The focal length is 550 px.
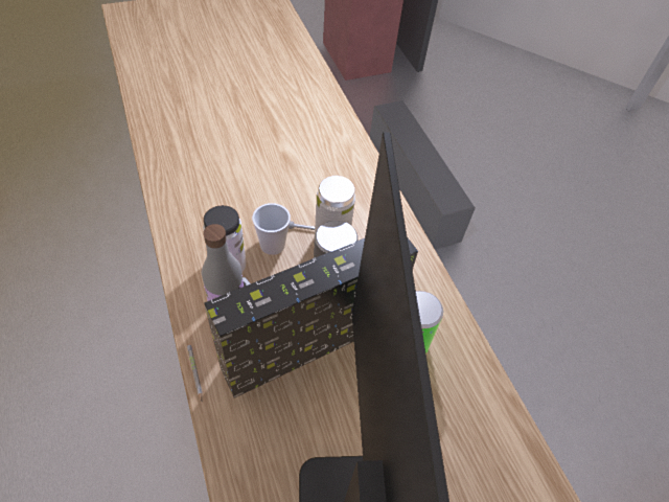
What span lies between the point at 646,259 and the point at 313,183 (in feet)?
5.776

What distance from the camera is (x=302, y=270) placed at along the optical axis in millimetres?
757

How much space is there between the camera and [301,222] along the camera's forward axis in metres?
1.076

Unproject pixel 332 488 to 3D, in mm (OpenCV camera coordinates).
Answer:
(-2, 337, 776)

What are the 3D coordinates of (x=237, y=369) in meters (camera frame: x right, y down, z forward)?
(-0.139, 0.170, 0.786)

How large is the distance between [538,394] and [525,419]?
1121 mm

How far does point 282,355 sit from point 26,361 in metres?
1.418

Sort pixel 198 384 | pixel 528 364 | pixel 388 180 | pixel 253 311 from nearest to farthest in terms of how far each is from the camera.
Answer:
pixel 388 180 < pixel 253 311 < pixel 198 384 < pixel 528 364

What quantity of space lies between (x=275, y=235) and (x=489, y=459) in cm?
50.1

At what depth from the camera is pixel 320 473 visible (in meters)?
0.788

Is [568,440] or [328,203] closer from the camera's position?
[328,203]

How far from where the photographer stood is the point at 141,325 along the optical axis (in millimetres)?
1950

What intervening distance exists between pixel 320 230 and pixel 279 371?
0.242 metres

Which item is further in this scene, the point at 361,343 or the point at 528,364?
the point at 528,364

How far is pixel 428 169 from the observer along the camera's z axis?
86.27 inches

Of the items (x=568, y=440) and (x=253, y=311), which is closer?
(x=253, y=311)

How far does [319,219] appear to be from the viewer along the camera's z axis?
3.178ft

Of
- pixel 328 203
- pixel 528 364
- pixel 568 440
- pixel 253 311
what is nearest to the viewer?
pixel 253 311

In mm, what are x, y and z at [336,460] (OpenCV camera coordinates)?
(2, 306, 799)

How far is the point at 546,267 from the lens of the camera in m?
2.215

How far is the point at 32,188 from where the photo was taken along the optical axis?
2.298 m

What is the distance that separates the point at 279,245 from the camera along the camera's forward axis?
100.2 cm

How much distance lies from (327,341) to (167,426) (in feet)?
3.605
